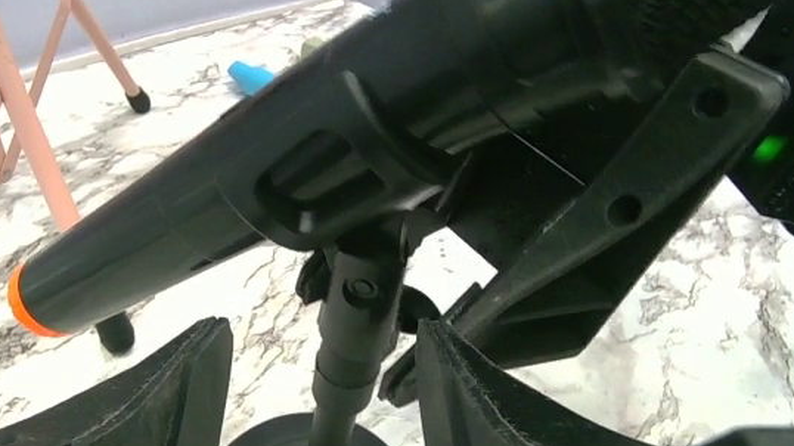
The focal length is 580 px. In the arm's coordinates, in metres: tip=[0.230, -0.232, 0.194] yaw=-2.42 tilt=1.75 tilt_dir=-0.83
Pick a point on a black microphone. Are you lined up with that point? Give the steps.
Black microphone: pixel (568, 2)
Spot straight below the gripper: (322, 334)
Offset right in the image ≈ 0.032 m
Offset up in the image ≈ -0.004 m
Image right, in the arm's axes = (cos(yaw), sin(yaw)) = (cos(-2.42), sin(-2.42)) = (-0.751, -0.661)
Image up, in the arm's axes = (-sin(yaw), cos(yaw)) = (0.661, -0.751)
Move = offset right · image right + offset up · image up = 0.032 · (-0.751, -0.661) + (-0.004) · (0.661, -0.751) = (-0.027, -0.018) m
Goal = tip + move = (0.230, -0.232) + (-0.027, -0.018) = (0.203, -0.250) m
Length of the move = √((-0.027)² + (-0.018)²) = 0.032 m
Lined up (within 0.02 m)? 0.032 ≥ 0.02, so no
